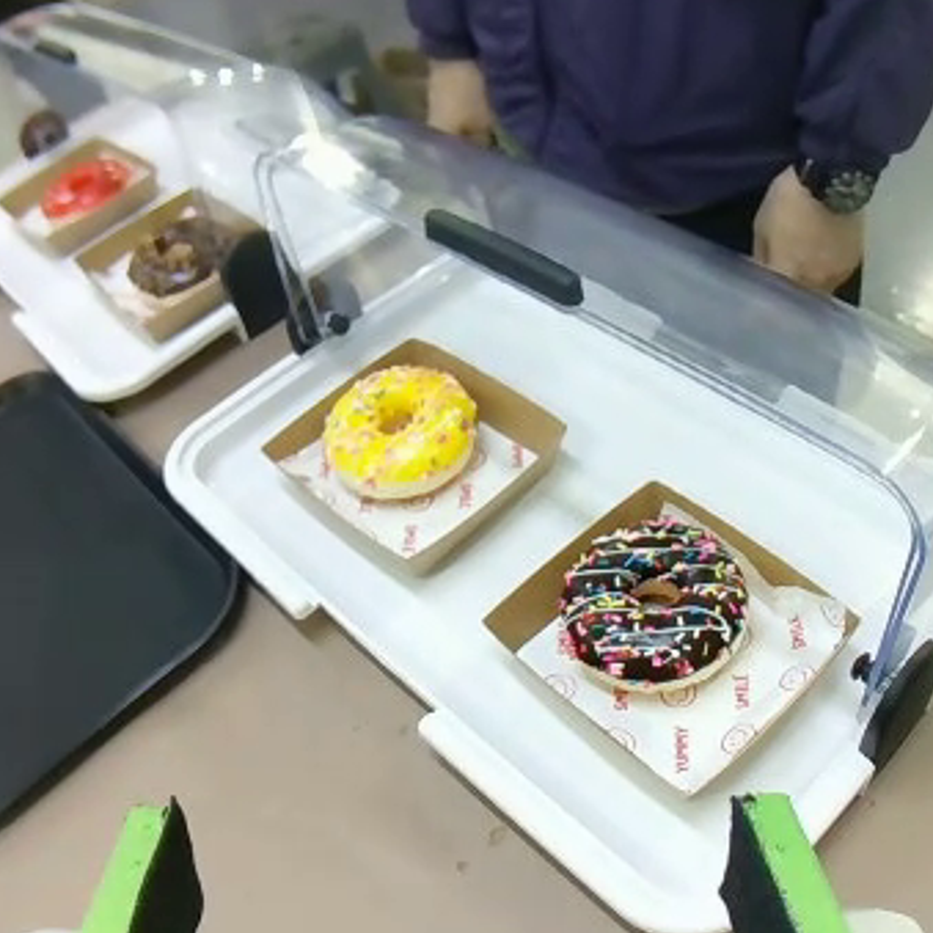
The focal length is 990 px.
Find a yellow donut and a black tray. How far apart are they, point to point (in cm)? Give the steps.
Yellow donut: pixel (400, 430), depth ~ 59.1 cm
Black tray: pixel (9, 595), depth ~ 58.8 cm
Difference across the image ~ 28.1 cm
Depth difference = 59.1 - 58.8 = 0.3 cm
Total distance = sqrt(difference across the image**2 + depth difference**2) = sqrt(28.1**2 + 0.3**2) = 28.1 cm
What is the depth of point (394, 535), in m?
0.56
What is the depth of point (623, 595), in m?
0.48
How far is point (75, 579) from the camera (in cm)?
59.0
